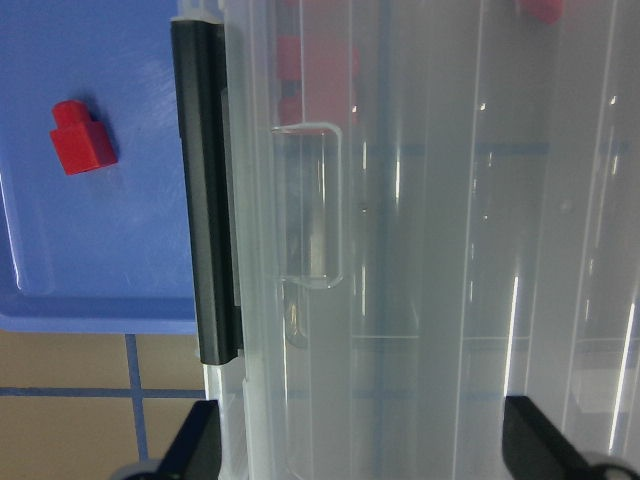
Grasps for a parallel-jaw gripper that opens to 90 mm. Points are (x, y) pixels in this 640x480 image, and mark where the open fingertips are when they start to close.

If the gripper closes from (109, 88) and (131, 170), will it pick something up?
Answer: No

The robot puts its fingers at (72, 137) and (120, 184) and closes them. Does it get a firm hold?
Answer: No

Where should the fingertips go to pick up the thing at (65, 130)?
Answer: [[58, 166], [103, 100]]

